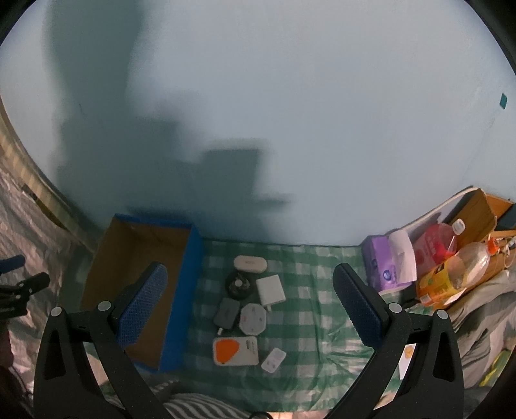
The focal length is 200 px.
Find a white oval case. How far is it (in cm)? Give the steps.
Position in the image: (250, 263)
Edge pixels: (233, 262), (267, 266)
Apparent size = sqrt((267 - 233)^2 + (266 - 262)^2) = 34 px
Real size ≈ 7.6 cm
Distance = focal length * real size / apparent size = 200 * 7.6 / 34 = 44.7 cm
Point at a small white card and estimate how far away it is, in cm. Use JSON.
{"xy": [272, 360], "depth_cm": 28.1}
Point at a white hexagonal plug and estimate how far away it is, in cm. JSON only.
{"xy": [253, 319], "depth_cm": 35.6}
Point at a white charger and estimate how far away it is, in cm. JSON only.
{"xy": [270, 290], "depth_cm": 38.7}
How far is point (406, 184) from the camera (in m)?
0.285
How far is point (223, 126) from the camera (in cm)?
25.5
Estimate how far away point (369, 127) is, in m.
0.222
